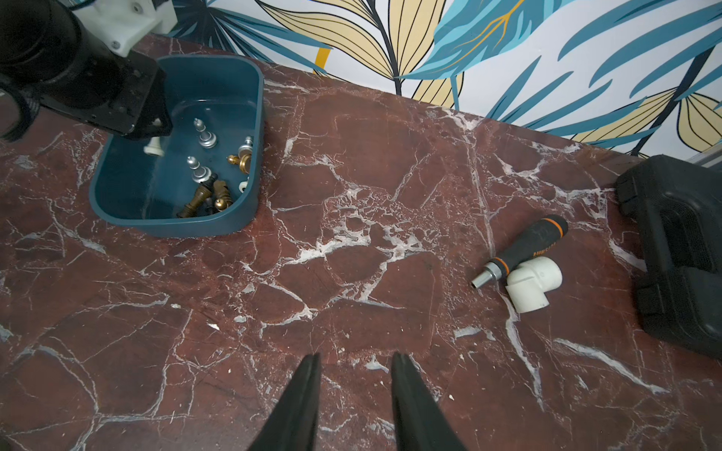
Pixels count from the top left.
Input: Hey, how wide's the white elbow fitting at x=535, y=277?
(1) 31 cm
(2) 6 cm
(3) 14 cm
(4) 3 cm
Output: 2
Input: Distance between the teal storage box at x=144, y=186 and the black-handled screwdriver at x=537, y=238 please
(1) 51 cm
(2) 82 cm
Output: 1
